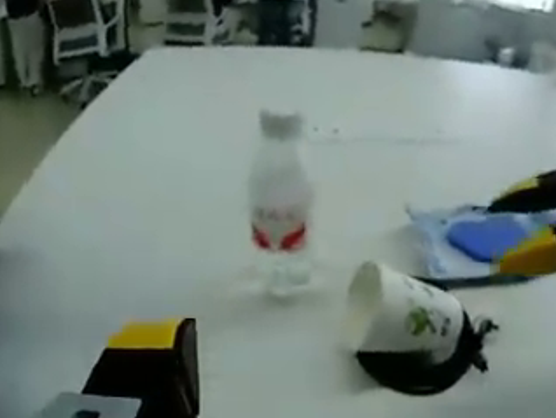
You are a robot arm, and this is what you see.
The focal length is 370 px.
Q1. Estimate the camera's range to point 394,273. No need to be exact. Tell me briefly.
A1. From the lens, point 394,273 is about 263 mm away.

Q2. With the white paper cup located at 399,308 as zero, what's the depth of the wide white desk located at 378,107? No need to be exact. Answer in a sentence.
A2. Subtracting the depth of the white paper cup located at 399,308 from that of the wide white desk located at 378,107 gives 455 mm.

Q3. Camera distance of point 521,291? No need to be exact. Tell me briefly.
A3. Point 521,291 lies at roughly 328 mm from the camera.

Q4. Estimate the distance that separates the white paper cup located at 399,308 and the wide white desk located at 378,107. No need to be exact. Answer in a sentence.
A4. The estimated distance from the wide white desk located at 378,107 to the white paper cup located at 399,308 is 545 mm.

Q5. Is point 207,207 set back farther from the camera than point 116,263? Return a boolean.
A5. true

